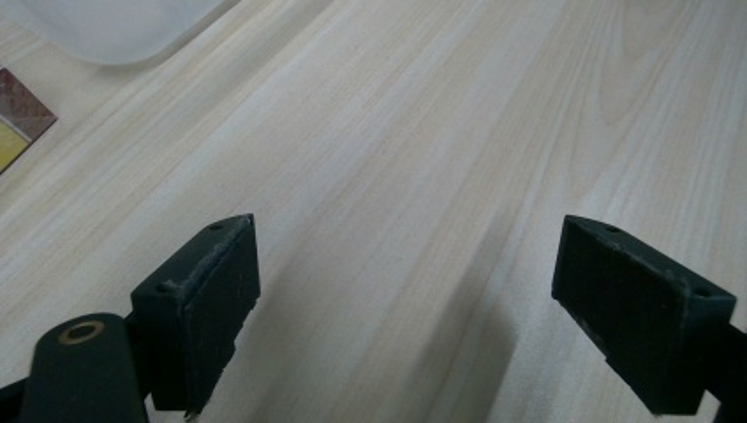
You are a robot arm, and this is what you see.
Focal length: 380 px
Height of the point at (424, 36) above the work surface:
0.0 centimetres
